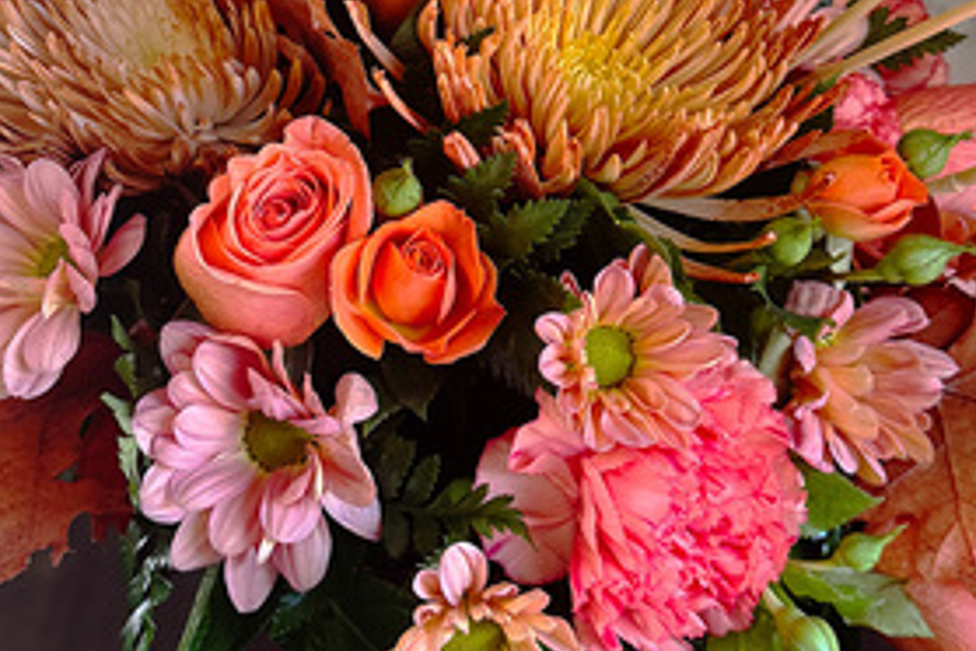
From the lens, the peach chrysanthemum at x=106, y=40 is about 21.5 inches away.
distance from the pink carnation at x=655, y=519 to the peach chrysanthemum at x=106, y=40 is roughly 6.8 inches
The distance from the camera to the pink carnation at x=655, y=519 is 20.1 inches.
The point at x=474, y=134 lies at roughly 21.0 inches from the camera.
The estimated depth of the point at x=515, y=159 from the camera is 20.7 inches.
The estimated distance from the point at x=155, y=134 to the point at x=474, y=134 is 3.0 inches.
